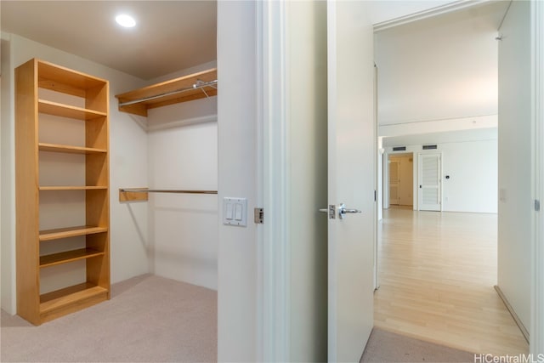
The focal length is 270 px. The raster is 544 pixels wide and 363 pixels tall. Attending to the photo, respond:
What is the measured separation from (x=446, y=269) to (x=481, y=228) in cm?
346

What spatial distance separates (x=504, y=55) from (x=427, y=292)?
2.30m

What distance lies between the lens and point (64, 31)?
90.0 inches

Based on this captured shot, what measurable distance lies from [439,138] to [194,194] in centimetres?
788

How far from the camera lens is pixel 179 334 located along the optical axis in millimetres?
2031

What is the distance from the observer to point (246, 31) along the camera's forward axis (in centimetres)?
110

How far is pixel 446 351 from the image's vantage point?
5.78ft

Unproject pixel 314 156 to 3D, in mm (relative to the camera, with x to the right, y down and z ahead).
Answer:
(206, -121, 1312)

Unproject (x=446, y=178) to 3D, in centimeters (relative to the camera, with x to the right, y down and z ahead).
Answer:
(564, -11, 866)

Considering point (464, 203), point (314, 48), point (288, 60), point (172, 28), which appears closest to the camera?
point (288, 60)

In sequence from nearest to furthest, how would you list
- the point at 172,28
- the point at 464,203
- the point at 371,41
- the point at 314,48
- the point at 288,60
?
the point at 288,60 < the point at 314,48 < the point at 371,41 < the point at 172,28 < the point at 464,203

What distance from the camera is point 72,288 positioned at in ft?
8.75

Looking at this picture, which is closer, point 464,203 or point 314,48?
point 314,48

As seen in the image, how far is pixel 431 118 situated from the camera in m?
6.37

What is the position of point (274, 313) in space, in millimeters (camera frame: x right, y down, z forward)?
(8, 485, 987)

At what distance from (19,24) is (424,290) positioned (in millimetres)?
4337

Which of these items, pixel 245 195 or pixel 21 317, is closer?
pixel 245 195

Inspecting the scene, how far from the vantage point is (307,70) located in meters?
1.22

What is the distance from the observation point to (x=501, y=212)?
249 centimetres

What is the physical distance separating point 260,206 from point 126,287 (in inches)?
106

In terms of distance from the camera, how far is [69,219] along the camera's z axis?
2.72m

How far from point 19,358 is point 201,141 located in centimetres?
218

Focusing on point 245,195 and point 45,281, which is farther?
point 45,281
